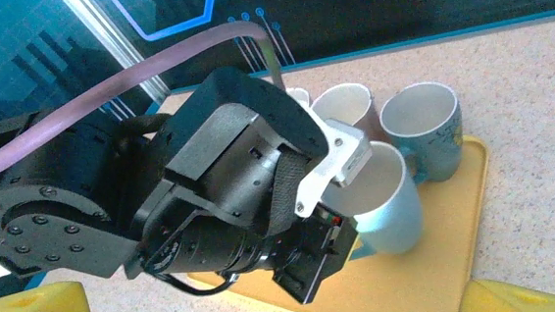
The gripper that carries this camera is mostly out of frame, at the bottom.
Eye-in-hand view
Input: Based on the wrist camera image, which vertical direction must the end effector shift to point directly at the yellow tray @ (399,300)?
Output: Down
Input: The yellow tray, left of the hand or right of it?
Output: Right
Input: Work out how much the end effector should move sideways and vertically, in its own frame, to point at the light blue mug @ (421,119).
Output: Right by 17.1cm / down by 8.0cm
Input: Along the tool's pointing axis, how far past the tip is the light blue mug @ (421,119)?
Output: 34.1cm
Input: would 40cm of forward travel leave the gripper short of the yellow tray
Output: No
